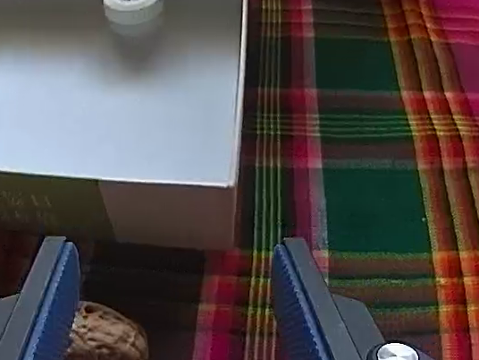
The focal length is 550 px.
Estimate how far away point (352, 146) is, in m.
0.199
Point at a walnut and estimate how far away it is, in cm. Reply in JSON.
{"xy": [106, 359], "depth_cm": 12.9}
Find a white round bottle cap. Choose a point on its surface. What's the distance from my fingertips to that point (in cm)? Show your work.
Where the fingertips would meet: pixel (173, 265), depth ≈ 12.9 cm
White round bottle cap: pixel (130, 4), depth ≈ 23.8 cm
Ahead = object depth - fingertip depth = 23.8 - 12.9 = 10.9 cm
Right of the fingertips ≈ -1.8 cm
Down from the fingertips ≈ -8.4 cm
Total distance = sqrt(ahead^2 + right^2 + down^2) = sqrt(10.9^2 + (-1.8)^2 + (-8.4)^2) = 13.9 cm
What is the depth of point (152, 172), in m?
0.198
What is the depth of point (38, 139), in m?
0.213
